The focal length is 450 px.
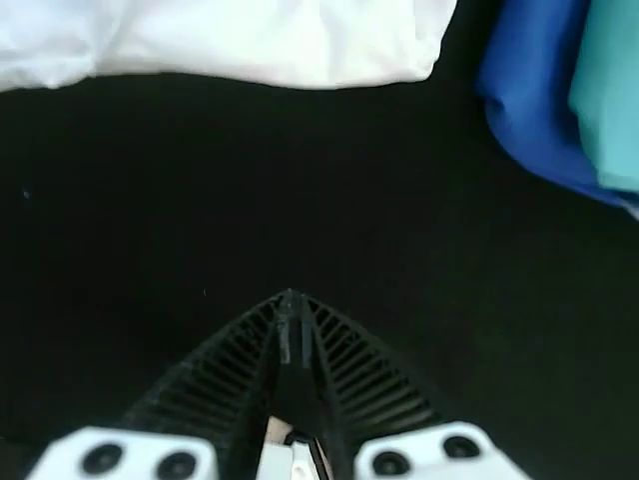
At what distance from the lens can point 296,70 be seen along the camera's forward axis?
217 millimetres

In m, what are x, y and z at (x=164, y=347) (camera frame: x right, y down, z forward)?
(-0.088, 0.067, 0.267)

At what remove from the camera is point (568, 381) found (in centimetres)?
27.3

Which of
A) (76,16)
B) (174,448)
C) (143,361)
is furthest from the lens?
(143,361)

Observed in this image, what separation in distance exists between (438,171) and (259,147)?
0.309ft

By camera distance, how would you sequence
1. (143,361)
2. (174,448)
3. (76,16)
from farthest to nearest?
(143,361), (76,16), (174,448)

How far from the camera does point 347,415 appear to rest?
87 mm

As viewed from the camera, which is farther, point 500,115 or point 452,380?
point 452,380

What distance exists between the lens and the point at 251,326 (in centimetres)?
11.5

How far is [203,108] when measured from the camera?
228mm

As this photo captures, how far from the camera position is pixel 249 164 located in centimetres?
23.6

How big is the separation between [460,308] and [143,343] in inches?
7.30

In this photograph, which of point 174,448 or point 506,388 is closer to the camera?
point 174,448

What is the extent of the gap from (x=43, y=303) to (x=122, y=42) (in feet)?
0.498

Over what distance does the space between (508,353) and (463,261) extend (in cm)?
6.6

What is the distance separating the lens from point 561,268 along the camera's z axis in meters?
0.253

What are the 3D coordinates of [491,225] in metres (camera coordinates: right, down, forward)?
(0.096, -0.004, 0.246)

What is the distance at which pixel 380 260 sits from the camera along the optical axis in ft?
0.824

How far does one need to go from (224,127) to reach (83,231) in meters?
0.096

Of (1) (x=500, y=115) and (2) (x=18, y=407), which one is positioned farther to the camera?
(2) (x=18, y=407)

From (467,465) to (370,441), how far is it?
1.6cm

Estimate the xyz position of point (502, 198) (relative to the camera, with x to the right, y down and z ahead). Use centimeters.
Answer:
(10.0, -1.8, 24.1)

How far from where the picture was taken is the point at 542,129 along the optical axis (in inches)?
8.09
